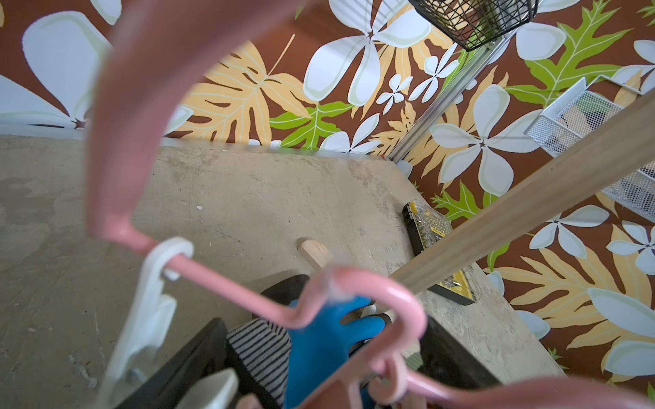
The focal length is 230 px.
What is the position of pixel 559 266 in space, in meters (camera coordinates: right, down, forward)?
(0.537, 0.141, 0.525)

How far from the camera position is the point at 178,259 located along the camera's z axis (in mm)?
78

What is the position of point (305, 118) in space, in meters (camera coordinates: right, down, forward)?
(-0.039, -0.149, 0.445)

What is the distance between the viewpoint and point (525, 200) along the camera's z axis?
0.169 meters

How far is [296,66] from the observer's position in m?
0.352

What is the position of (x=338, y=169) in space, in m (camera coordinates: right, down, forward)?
(0.028, -0.063, 0.493)

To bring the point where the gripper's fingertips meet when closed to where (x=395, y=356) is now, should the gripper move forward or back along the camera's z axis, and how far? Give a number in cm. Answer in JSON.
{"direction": "back", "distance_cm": 2.9}

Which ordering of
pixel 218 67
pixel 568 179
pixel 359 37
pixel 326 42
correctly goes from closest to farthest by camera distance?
pixel 568 179 → pixel 218 67 → pixel 326 42 → pixel 359 37

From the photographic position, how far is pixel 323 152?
54.5 cm

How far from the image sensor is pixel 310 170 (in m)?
0.433

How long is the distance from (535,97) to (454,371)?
700 mm

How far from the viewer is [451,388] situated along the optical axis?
0.072 metres

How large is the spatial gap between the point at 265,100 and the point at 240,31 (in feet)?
1.040

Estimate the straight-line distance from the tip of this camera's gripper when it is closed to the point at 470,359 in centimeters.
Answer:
5.1

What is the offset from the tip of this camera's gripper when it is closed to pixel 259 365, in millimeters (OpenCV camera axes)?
(-28, 14, 1)

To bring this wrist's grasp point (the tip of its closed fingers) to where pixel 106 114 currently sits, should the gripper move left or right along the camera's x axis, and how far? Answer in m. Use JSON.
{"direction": "left", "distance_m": 0.070}

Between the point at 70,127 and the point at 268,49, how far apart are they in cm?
24.8

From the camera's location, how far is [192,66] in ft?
0.241

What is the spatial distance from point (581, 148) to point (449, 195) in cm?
57.3

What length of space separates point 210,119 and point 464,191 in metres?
0.653

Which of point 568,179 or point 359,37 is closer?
point 568,179

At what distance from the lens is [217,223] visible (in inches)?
10.41

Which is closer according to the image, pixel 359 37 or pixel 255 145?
pixel 359 37

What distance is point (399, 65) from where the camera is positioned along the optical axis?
46.8cm

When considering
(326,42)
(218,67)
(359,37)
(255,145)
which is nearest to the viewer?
(218,67)

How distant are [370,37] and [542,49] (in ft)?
1.457
